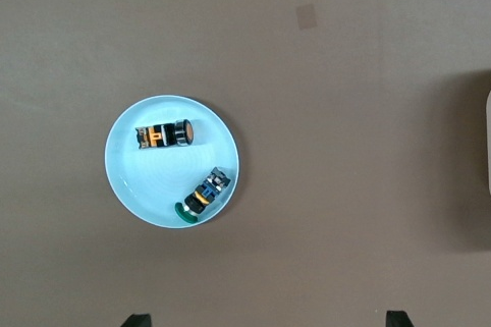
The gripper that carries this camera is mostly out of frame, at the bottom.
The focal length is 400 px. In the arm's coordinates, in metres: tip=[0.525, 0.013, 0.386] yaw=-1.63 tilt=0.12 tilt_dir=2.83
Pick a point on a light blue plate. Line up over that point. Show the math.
Light blue plate: at (149, 180)
Going straight down, the gripper lands at: (297, 156)
Offset right in the picture ≈ -0.212 m
Offset up in the picture ≈ -0.031 m
Picture right, in the arm's axes = (cos(yaw), sin(yaw)) = (cos(-1.63), sin(-1.63)) = (-0.059, -0.998)
Picture up, in the arm's axes = (-sin(yaw), cos(yaw)) = (0.998, -0.059)
Move = offset right × picture right + offset up × picture up = -0.212 × (-0.059, -0.998) + (-0.031) × (0.998, -0.059) = (-0.018, 0.213) m
Goal = tip + move = (0.525, 0.013) + (-0.018, 0.213) = (0.507, 0.226) m
Distance to move = √((-0.018)² + 0.213²) = 0.214 m
Lined up before the move (within 0.02 m)? 0.214 ≥ 0.02, so no
